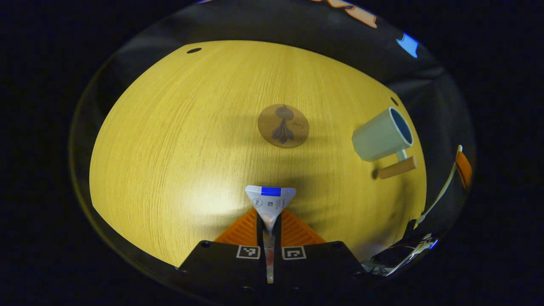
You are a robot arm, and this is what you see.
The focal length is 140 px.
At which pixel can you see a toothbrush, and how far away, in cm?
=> can't see any toothbrush
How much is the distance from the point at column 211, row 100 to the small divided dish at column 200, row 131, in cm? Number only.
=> can't see any small divided dish
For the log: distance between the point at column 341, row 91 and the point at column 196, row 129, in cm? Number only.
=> 32.8
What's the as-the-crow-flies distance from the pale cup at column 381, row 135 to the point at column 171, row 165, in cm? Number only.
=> 30.7
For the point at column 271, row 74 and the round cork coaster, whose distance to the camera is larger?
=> point at column 271, row 74
